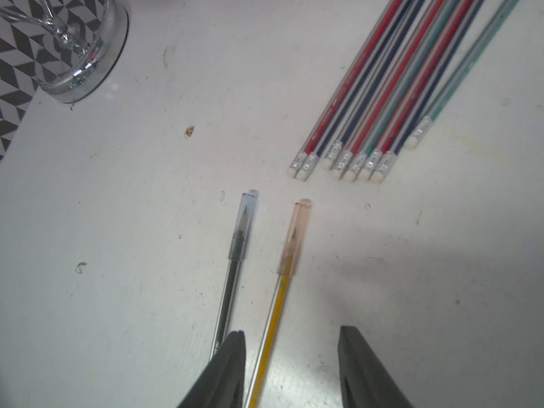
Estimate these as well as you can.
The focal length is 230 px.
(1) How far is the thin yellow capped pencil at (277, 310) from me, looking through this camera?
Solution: 146 mm
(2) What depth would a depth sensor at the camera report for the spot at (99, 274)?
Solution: 217 mm
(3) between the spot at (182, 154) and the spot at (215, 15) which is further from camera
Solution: the spot at (215, 15)
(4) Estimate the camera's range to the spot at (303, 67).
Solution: 198 mm
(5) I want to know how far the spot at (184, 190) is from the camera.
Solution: 207 mm
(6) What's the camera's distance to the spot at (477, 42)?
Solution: 151 mm
